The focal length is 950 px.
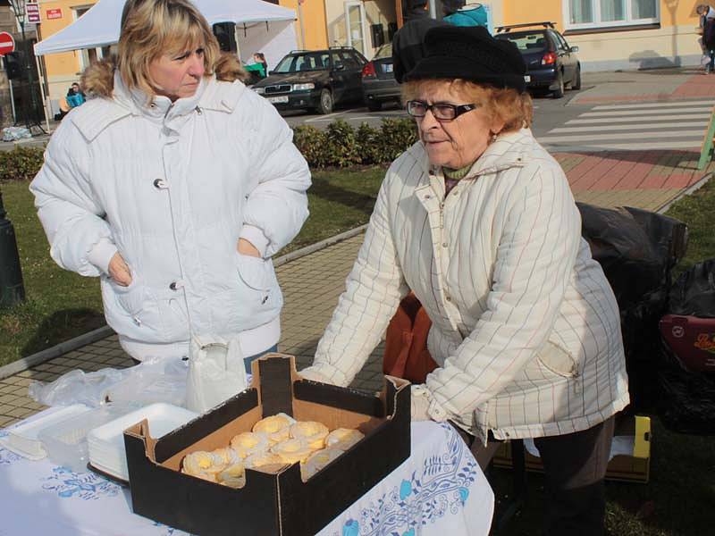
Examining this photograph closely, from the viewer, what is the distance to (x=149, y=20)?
116 inches

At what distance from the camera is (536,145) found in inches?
101

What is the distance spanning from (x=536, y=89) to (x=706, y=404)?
18.9m

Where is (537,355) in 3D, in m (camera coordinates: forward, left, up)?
(2.61, -0.50, -0.24)

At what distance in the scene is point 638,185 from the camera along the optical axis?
10.7 meters

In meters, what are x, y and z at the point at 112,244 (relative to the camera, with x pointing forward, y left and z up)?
(3.18, 0.82, 0.08)

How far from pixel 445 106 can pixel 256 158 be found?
1008 mm

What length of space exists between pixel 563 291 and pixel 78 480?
1290 mm

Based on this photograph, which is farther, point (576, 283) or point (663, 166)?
point (663, 166)

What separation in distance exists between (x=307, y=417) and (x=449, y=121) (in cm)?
84

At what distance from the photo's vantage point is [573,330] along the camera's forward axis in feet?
8.56

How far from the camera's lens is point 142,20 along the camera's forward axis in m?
2.94

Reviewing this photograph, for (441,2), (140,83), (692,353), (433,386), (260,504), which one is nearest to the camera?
(260,504)

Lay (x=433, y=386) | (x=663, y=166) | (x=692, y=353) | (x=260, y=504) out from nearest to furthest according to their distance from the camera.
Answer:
(x=260, y=504) < (x=433, y=386) < (x=692, y=353) < (x=663, y=166)

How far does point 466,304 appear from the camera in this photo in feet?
8.48

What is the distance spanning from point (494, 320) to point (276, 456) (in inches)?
26.7

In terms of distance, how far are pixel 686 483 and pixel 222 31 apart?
10.4 meters

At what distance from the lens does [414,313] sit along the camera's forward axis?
3.44 metres

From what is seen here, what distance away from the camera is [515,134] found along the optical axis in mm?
2545

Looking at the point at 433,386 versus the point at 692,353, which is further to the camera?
the point at 692,353

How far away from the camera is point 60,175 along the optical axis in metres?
3.19

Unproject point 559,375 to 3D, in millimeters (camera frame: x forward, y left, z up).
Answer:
(2631, -563, -300)

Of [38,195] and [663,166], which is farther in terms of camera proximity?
[663,166]
